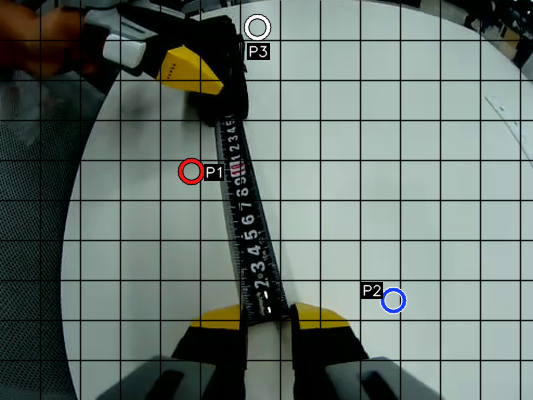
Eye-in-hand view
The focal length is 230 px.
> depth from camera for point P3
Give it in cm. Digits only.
30.9
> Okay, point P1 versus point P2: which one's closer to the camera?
point P2
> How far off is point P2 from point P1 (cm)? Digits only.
17.5
